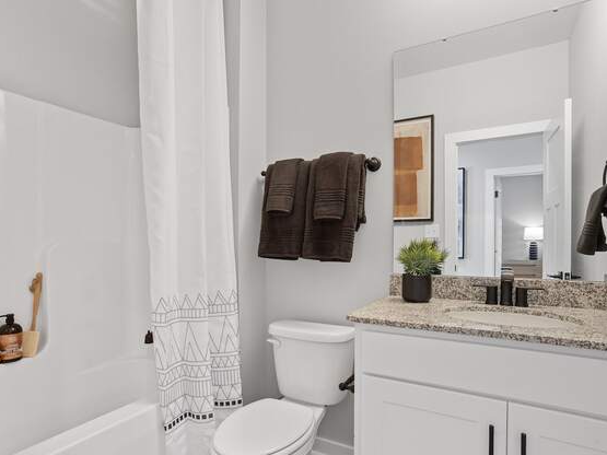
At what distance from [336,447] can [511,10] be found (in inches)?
83.5

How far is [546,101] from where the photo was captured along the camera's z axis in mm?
1438

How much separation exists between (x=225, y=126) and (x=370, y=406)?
122cm

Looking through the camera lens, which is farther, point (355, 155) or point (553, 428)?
point (355, 155)

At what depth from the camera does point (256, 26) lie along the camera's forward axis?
6.53 ft

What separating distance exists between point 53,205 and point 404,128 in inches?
60.6

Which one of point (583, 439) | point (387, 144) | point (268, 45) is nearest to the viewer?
point (583, 439)

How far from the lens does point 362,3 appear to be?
1.78m

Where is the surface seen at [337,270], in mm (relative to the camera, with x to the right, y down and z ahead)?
(170, 217, 1855)

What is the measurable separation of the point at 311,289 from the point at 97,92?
142 centimetres

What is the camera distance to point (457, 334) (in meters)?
1.09

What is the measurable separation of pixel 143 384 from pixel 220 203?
95cm

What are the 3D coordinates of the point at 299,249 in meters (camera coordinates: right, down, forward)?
(-0.02, 0.11, 1.76)

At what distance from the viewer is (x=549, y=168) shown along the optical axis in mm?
1440

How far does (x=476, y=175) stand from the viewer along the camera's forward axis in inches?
61.9

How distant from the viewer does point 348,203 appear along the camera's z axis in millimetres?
1651

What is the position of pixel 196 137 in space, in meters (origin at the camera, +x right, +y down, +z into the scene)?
(-0.43, -0.36, 1.48)

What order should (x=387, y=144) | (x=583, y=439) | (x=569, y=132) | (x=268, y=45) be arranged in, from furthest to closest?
(x=268, y=45) > (x=387, y=144) > (x=569, y=132) > (x=583, y=439)

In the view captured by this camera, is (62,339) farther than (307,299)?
No

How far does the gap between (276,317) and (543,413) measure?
51.4 inches

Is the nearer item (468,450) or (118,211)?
(468,450)

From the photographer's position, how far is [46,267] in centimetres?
150

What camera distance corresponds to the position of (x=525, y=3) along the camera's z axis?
1479mm
